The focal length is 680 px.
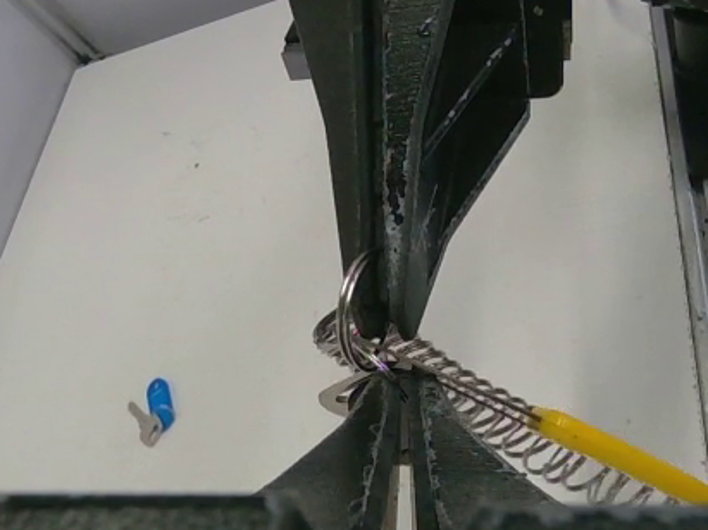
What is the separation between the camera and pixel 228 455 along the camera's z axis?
510mm

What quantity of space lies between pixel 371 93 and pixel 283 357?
0.417 m

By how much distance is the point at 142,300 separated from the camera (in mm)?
641

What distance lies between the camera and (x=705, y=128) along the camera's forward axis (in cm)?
45.0

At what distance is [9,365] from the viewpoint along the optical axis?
0.685 meters

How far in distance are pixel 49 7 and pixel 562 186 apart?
74.1cm

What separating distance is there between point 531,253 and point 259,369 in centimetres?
22.8

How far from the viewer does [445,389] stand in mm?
138

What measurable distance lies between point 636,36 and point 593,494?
1.177 feet

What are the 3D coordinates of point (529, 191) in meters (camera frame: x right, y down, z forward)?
(0.131, -0.054, 0.499)

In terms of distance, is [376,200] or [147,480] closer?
[376,200]

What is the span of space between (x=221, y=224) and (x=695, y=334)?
0.419m

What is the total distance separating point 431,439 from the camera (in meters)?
0.099

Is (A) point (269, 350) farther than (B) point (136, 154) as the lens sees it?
No

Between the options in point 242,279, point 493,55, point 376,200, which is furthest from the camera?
point 242,279

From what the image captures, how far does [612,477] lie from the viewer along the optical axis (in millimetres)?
375

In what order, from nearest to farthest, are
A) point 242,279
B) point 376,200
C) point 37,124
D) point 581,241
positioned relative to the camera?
point 376,200 < point 581,241 < point 242,279 < point 37,124

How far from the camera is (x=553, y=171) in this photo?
49.9 cm

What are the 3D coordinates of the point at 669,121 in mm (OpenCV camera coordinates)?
(227, -104, 474)

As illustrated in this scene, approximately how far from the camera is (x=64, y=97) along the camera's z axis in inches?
36.37

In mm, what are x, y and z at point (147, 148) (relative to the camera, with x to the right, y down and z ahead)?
(-222, -125, 758)

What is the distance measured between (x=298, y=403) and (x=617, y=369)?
0.230 metres

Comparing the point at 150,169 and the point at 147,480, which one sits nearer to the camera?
the point at 147,480
